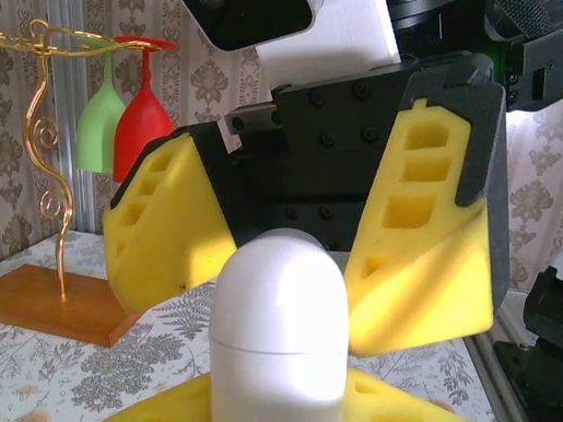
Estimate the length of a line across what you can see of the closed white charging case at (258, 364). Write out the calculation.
True size ≈ 2.0 cm
Edges: (210, 364), (347, 364)
Size in the image = 347 - 210 = 137 px
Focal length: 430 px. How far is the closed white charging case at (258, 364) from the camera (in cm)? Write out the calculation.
Distance = focal length × true size / size in the image = 430 × 2.0 / 137 = 6.3 cm
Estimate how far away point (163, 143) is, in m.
0.162
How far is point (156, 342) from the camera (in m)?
0.512
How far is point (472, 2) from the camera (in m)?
0.200
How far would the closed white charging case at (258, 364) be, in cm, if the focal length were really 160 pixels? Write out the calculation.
Distance = focal length × true size / size in the image = 160 × 2.0 / 137 = 2.3 cm
